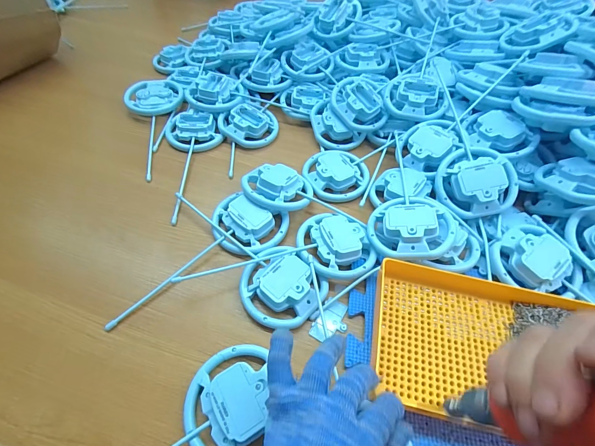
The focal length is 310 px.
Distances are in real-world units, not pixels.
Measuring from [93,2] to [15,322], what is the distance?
3.553 ft

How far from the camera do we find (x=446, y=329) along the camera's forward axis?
13.30 inches

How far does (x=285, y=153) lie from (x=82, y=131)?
39.1 cm

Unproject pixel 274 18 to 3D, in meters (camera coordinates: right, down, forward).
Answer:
(-0.051, -0.447, 0.668)

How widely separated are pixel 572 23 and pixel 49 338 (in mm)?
878

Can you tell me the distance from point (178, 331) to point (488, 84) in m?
0.58

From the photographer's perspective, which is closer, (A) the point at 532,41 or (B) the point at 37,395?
(B) the point at 37,395

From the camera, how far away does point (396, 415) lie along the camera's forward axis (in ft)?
0.75

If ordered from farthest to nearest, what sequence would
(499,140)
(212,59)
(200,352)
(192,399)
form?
(212,59) → (499,140) → (200,352) → (192,399)

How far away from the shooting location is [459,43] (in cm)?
59.5

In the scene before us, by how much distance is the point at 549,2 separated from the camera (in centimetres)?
65.1

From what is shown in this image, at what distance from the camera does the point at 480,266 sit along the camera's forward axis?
1.305ft

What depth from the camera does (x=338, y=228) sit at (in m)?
0.39

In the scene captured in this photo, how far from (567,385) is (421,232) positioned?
0.25m

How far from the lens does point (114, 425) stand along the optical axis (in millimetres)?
289

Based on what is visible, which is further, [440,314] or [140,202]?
[140,202]

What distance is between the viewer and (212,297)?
0.37 metres

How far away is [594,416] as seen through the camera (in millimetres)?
122

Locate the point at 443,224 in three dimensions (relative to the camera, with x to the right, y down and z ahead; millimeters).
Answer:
(185, 3, 387)

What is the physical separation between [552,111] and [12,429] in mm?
726

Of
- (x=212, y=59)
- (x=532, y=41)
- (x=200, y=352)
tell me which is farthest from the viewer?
(x=212, y=59)

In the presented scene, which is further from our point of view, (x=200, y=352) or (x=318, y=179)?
(x=318, y=179)

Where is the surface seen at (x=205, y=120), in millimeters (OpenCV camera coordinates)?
(-165, -185, 549)
